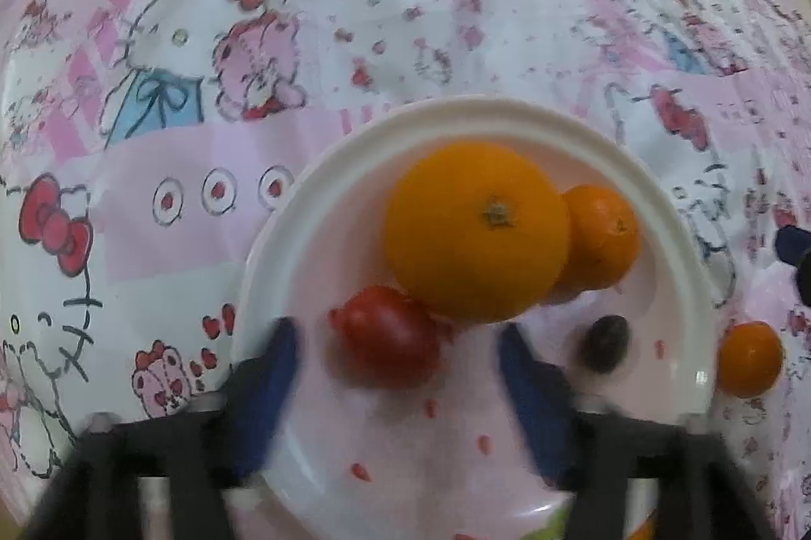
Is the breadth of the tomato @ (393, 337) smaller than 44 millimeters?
yes
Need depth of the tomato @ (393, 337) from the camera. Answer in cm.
11.9 centimeters
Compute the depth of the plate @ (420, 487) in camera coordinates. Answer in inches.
4.7 inches
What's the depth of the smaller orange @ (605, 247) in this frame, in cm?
12.8 centimeters
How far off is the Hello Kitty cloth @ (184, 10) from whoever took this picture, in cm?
15.9 centimeters
